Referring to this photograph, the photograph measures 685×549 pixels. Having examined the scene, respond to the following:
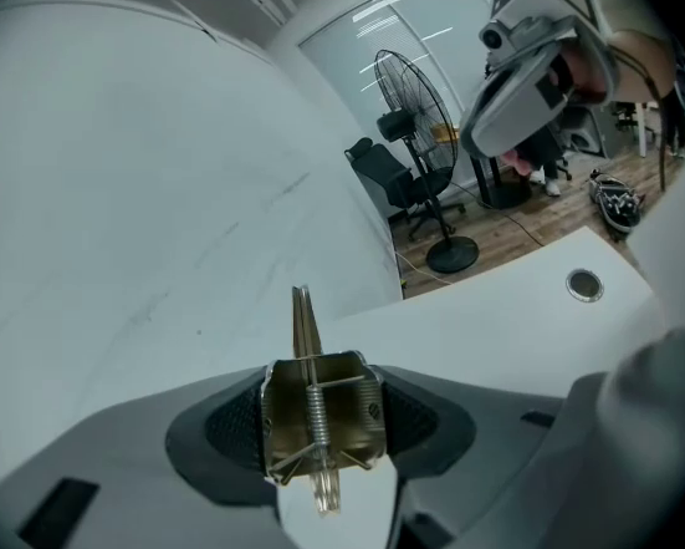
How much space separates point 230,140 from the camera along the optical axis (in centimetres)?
34.3

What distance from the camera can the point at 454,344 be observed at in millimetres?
265

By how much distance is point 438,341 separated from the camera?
0.283 meters

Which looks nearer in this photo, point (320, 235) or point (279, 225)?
point (279, 225)

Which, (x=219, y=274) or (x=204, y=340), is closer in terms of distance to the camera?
(x=204, y=340)

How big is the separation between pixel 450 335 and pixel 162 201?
0.476 meters

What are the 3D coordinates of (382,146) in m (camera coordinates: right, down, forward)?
(0.431, -1.300, 1.690)

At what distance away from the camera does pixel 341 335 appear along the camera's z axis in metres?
0.408

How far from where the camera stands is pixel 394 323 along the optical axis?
0.356 metres

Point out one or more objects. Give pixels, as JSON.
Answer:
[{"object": "metal clip", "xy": [315, 410]}]

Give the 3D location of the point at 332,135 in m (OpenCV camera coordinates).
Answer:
(-0.072, -1.419, 1.645)

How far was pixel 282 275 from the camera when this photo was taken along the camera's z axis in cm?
35.6

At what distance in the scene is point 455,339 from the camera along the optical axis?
0.269 meters

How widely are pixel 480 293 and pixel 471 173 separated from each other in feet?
7.140

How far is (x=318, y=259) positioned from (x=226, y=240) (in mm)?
269

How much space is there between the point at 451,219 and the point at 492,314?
5.572 ft

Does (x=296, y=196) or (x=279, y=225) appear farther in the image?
(x=296, y=196)

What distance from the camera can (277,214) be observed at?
0.411 m
